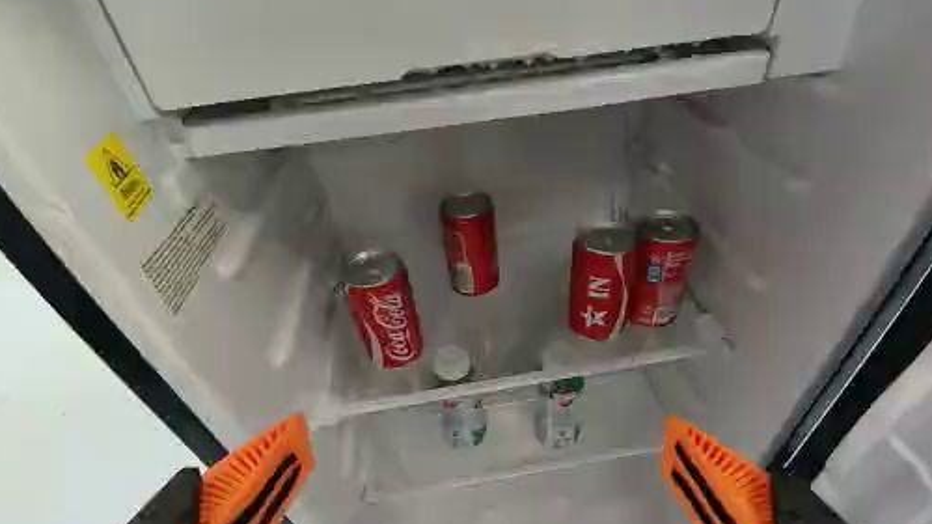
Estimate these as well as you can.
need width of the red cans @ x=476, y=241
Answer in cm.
Just about 5.5 centimetres.
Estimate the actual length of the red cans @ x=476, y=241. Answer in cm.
Looks like 10.7 centimetres.
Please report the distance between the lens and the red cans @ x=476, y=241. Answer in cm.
Depth: 45.7 centimetres.
